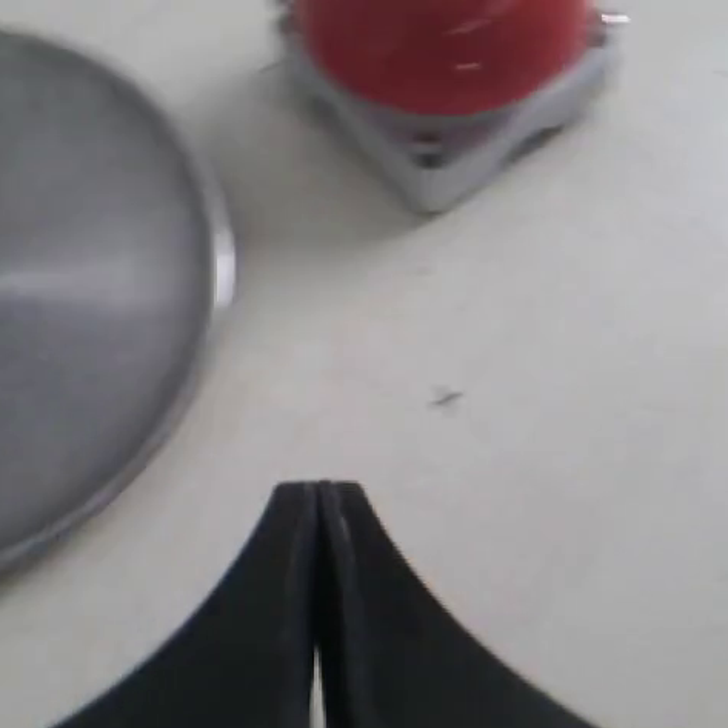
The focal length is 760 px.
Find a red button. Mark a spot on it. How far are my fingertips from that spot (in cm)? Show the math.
Where the fingertips would meet: pixel (326, 537), depth ≈ 12.0 cm
Red button: pixel (430, 57), depth ≈ 21.0 cm
Ahead = object depth - fingertip depth = 21.0 - 12.0 = 9.0 cm
Right of the fingertips ≈ 3.0 cm
Down from the fingertips ≈ -10.8 cm
Distance = sqrt(ahead^2 + right^2 + down^2) = sqrt(9.0^2 + 3.0^2 + (-10.8)^2) = 14.4 cm
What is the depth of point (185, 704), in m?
0.062
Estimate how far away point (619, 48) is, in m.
0.268
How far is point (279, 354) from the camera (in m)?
0.231
